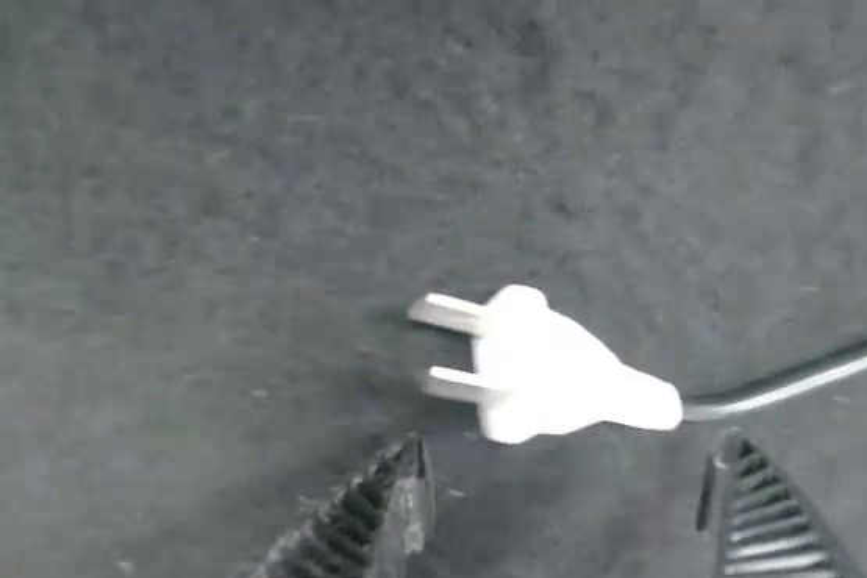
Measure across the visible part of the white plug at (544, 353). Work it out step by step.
Actual size ≈ 2.6 cm
Endpoints: (539, 291), (552, 433)
Size in pixels = √((552 − 539)² + (433 − 291)²) = 143 px
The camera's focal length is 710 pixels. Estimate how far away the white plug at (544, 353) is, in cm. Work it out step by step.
Depth = focal length × actual size ÷ size in pixels = 710 × 2.6 ÷ 143 = 12.9 cm
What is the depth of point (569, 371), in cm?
12.4
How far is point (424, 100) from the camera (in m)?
0.107
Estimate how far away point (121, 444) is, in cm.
11.2
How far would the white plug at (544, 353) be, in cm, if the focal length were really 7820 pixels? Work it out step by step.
Depth = focal length × actual size ÷ size in pixels = 7820 × 2.6 ÷ 143 = 142.2 cm
